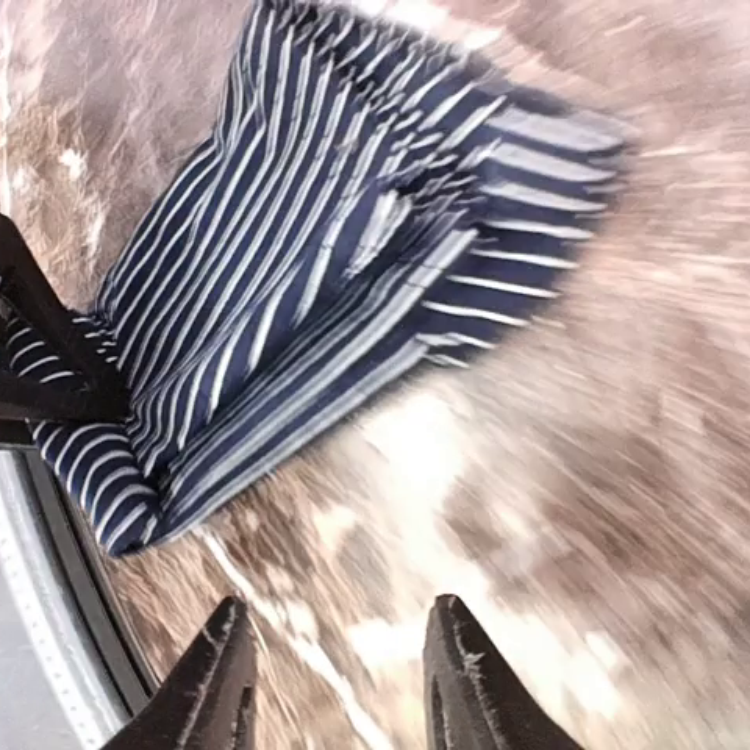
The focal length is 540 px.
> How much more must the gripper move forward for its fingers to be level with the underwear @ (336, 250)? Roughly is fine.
roughly 7 cm
